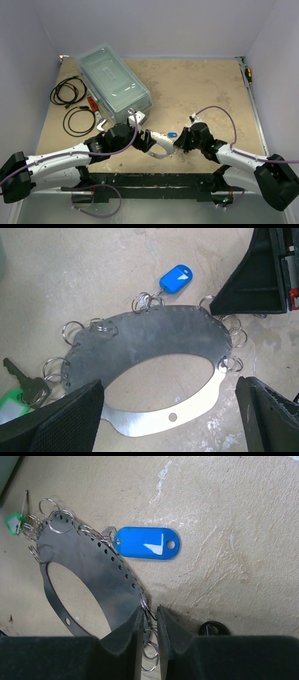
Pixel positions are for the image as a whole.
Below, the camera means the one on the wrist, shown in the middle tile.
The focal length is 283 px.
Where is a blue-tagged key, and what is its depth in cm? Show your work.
Position in the image: (175, 279)
Edge pixels: (169, 271), (183, 288)
Span in the image = √((183 − 169)² + (288 − 271)²) = 22 px
True span ≈ 2.3 cm
Depth = focal length × true span ÷ span in the image = 283 × 2.3 ÷ 22 = 29.6 cm
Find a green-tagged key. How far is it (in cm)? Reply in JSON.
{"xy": [7, 408], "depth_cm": 22.5}
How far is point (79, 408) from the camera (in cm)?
11.0
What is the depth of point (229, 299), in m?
0.282
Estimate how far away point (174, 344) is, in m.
0.291
